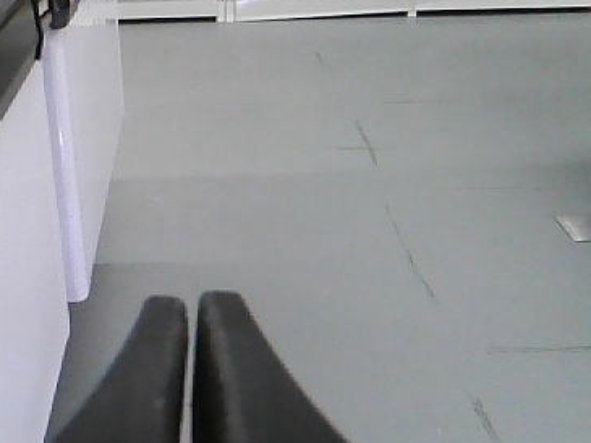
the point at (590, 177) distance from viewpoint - 2.369 m
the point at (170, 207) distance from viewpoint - 2.112 m
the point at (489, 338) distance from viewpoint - 1.695 m
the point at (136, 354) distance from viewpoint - 0.095 m
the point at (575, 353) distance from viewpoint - 1.673 m
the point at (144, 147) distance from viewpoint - 2.454 m
